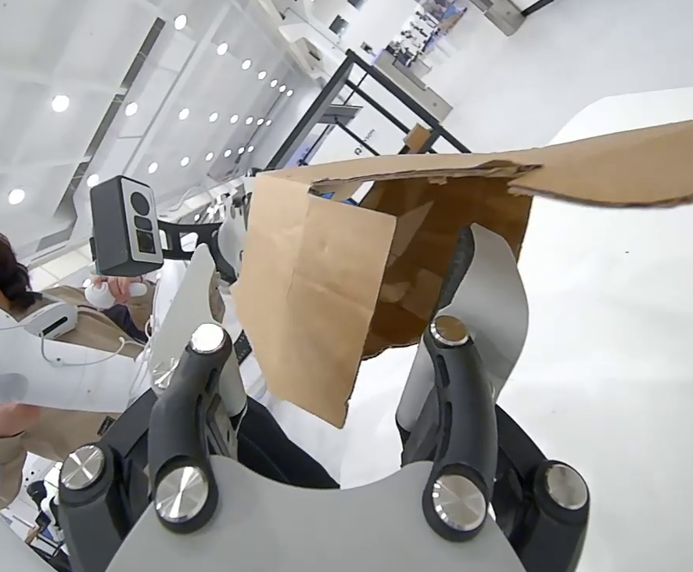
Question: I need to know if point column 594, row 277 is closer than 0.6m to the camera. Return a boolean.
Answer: True

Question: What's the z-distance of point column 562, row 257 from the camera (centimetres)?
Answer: 40.3cm

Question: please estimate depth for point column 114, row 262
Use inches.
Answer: 9.7in

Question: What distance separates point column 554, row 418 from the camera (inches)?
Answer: 12.0in

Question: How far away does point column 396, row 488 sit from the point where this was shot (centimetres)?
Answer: 6.5cm

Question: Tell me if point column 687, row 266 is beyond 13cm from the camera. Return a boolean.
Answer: True

